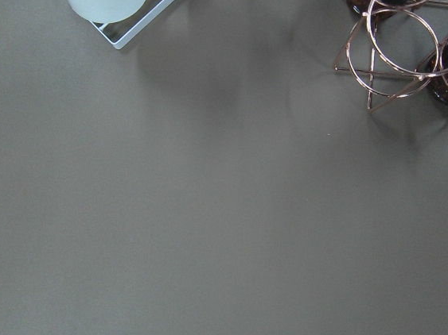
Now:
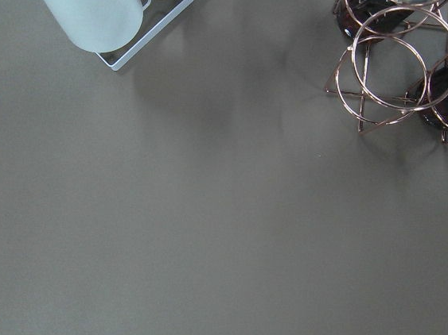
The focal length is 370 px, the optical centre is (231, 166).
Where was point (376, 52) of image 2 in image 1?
[384, 30]
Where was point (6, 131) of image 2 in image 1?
[5, 111]
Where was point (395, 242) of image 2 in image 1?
[406, 221]
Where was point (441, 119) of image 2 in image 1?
out of view
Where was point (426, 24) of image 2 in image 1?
[434, 1]
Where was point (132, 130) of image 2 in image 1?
[136, 110]
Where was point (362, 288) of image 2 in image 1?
[374, 269]
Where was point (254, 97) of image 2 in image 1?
[261, 75]
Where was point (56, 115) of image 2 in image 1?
[56, 95]
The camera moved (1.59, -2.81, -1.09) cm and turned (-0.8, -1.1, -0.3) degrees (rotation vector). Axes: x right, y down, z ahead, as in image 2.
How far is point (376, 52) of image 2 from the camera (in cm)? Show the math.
In image 1: (384, 30)
Lens distortion: small
Corrected for the turn = (384, 30) rotated by (0.8, 1.1, 0.3) degrees = (394, 24)
Parallax in y = 24 - 52 = -28 px
Pixels from centre = 24 - 166 = -142 px
Depth = (focal length · move down - pixels from centre · move ahead) / parallax = (370 · (-2.81) - (-142) · (-1.09)) / (-28) = (-1039.7 - 154.78) / (-28) = -1194.48 / (-28) = 42.7 cm
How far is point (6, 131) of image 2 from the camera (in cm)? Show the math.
In image 1: (5, 111)
Lens distortion: small
Corrected for the turn = (5, 111) rotated by (0.8, 1.1, 0.3) degrees = (14, 105)
Parallax in y = 105 - 131 = -26 px
Pixels from centre = 105 - 166 = -61 px
Depth = (focal length · move down - pixels from centre · move ahead) / parallax = (370 · (-2.81) - (-61) · (-1.09)) / (-26) = (-1039.7 - 66.49) / (-26) = -1106.19 / (-26) = 42.5 cm
